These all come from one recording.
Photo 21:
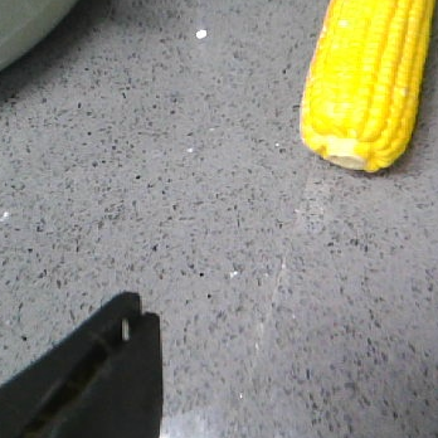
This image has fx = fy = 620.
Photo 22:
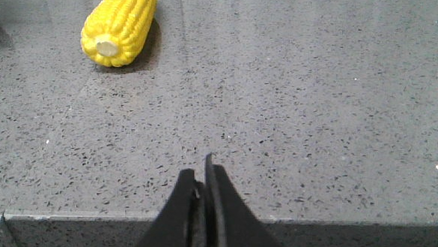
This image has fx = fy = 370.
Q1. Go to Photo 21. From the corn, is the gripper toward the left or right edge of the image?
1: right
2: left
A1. 2

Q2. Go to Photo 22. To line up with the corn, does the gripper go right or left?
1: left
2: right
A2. 1

